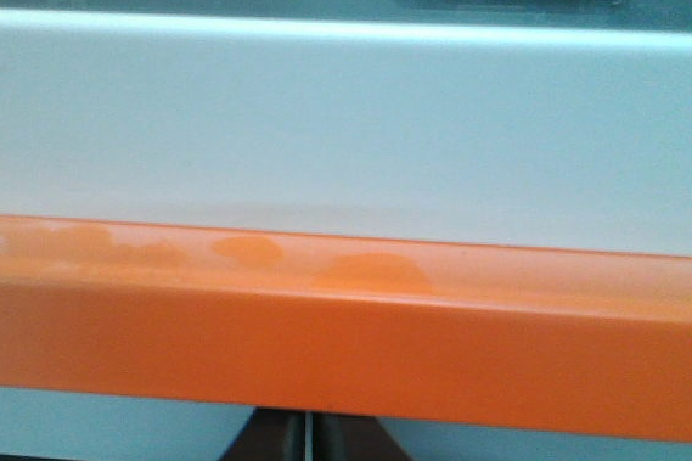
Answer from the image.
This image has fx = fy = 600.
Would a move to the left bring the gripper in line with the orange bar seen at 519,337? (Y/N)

N

